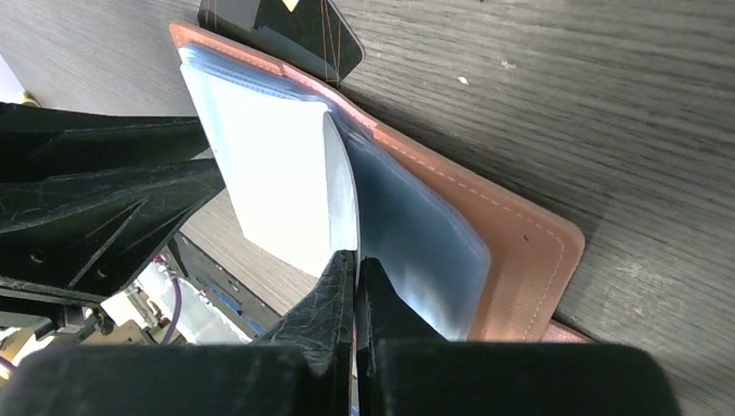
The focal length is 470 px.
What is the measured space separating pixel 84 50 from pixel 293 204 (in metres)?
0.213

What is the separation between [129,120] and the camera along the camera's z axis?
0.192 metres

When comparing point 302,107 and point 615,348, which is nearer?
point 615,348

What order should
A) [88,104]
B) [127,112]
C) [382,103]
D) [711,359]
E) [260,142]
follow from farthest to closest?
[88,104] → [127,112] → [260,142] → [382,103] → [711,359]

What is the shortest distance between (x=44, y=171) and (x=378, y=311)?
0.157m

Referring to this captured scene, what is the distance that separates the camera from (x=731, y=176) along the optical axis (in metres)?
0.077

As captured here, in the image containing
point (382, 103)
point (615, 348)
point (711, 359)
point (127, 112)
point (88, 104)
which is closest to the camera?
point (615, 348)

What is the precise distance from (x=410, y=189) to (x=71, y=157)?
0.139 m

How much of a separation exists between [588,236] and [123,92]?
284 mm

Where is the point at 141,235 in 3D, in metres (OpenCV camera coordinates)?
(-0.100, 0.012, 0.207)

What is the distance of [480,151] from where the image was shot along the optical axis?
113 millimetres

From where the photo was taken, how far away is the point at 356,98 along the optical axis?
133mm

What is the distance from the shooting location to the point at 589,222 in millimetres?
102

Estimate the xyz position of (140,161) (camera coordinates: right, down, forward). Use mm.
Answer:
(-97, -20, 198)

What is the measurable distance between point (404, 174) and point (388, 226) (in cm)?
2.2

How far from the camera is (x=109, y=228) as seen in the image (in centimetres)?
19.1

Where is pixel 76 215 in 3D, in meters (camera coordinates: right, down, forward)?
(-0.114, 0.003, 0.181)

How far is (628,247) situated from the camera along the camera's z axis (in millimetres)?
99

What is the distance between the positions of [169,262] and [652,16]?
1.633 feet

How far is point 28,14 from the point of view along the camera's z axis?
344 millimetres

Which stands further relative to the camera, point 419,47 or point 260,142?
point 260,142

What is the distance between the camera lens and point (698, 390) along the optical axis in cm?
10.8

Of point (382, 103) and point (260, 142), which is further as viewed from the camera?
point (260, 142)
